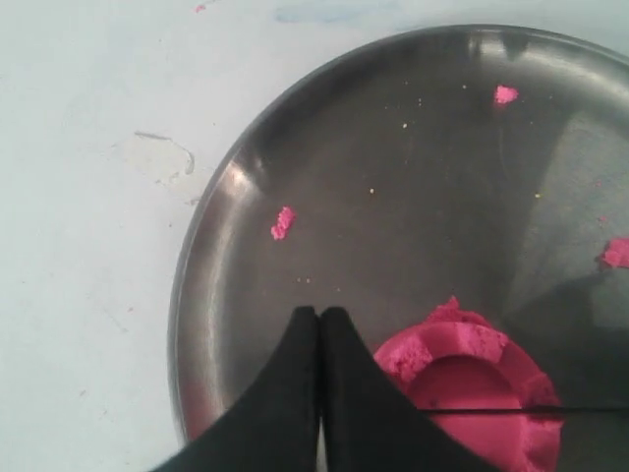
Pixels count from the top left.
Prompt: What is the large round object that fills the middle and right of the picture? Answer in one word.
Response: Plate

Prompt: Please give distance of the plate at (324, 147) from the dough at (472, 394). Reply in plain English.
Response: distance from the plate at (324, 147) to the dough at (472, 394) is roughly 12 cm

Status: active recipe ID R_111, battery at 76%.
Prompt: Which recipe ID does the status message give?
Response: R_111

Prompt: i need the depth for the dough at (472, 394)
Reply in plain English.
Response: Along the camera's viewing axis, the dough at (472, 394) is 17 cm out.

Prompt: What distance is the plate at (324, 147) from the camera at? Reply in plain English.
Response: The camera's distance to the plate at (324, 147) comes out to 23 cm.

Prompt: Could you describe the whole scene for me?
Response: A round, dark grey metal plate or tray sits on a pale, slightly marked surface. A pink, dough-like piece with a raised rim lies on it near the bottom, and smaller pink bits are scattered about. A dark, pointed shape, probably part of the gripper, reaches in from the bottom edge.

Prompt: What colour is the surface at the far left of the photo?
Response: White or very pale grey

